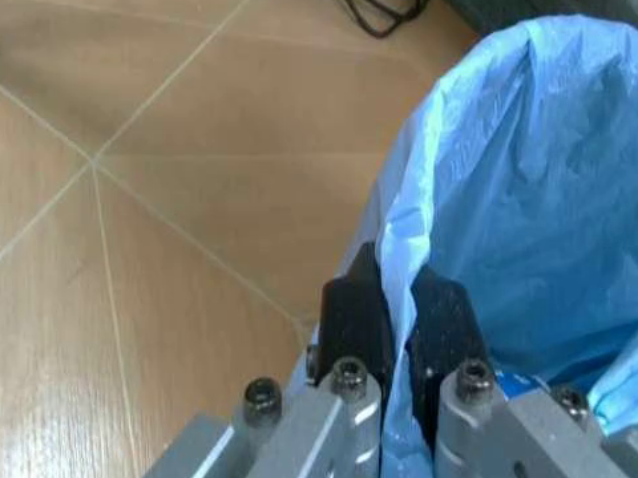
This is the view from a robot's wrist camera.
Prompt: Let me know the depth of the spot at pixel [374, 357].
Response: 9.1 centimeters.

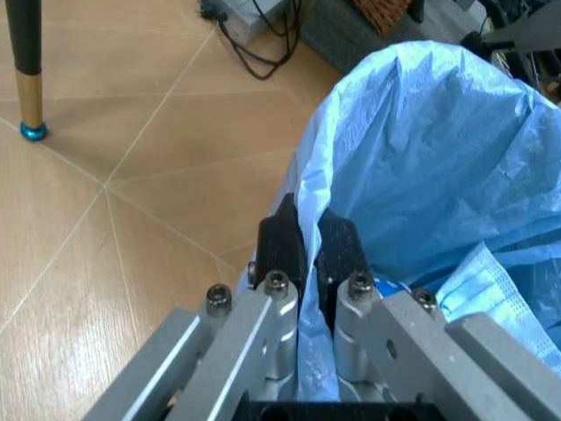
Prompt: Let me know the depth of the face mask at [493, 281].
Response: 18.5 centimeters.

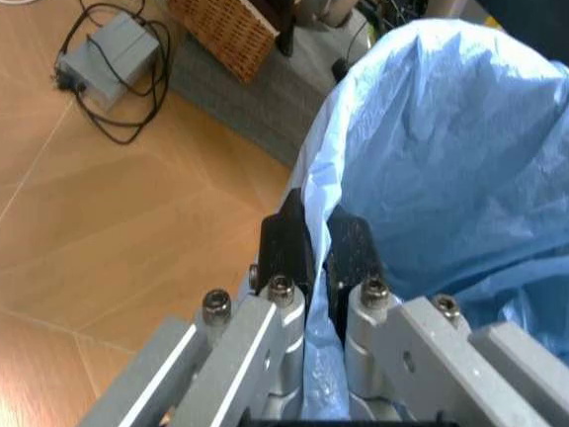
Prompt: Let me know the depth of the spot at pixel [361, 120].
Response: 14.0 centimeters.

